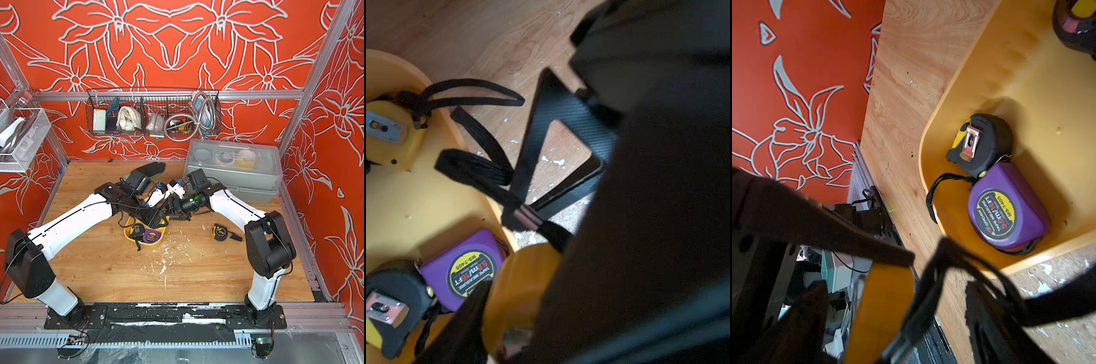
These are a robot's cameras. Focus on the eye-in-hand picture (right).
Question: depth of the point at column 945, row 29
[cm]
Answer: around 30.5 cm

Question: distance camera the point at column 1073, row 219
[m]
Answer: around 0.185 m

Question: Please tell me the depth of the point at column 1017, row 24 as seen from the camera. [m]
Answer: around 0.180 m

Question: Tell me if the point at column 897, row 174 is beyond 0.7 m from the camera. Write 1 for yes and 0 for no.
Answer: 0

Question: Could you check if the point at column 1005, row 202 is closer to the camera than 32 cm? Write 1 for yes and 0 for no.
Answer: 1

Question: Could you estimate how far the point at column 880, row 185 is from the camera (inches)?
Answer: around 21.0 in

